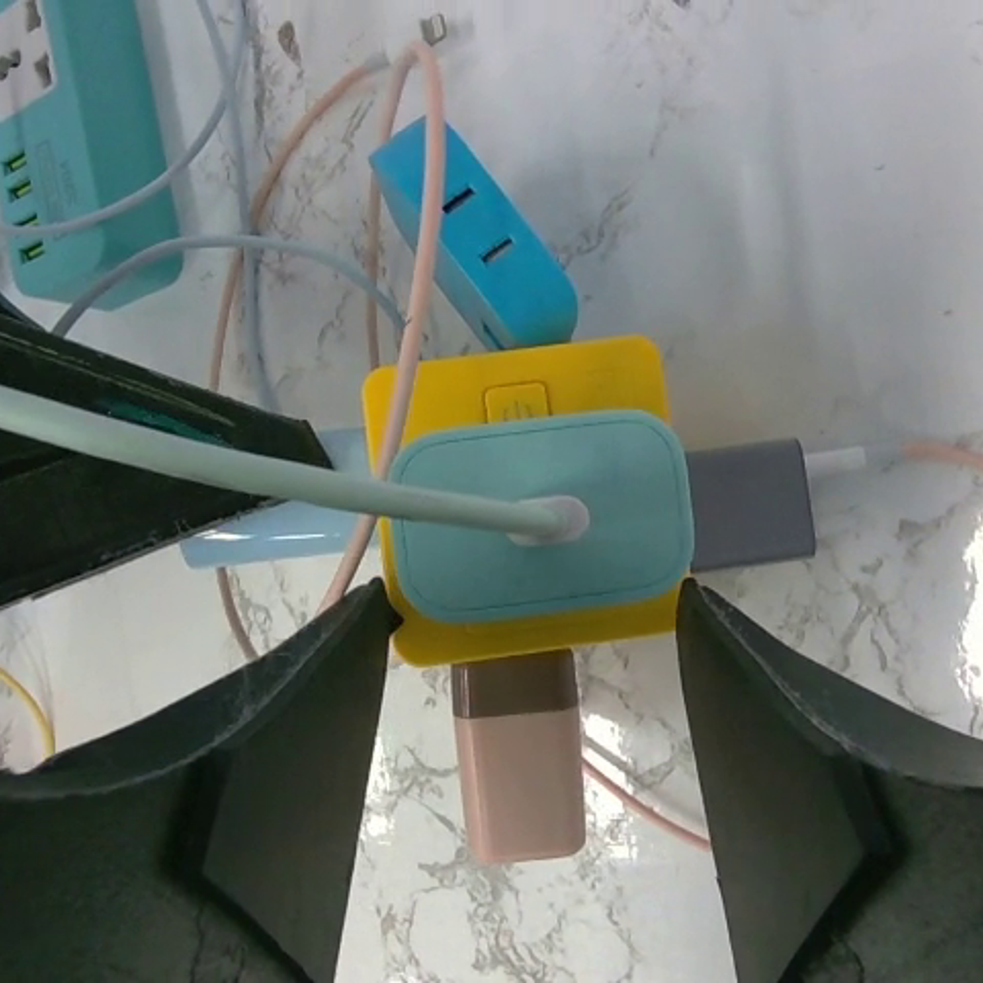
fingertip advance needed to reach the blue plug seen at (496,271): 2.5 in.
end effector lateral offset to the blue plug seen at (496,271): Left 0.3 in.
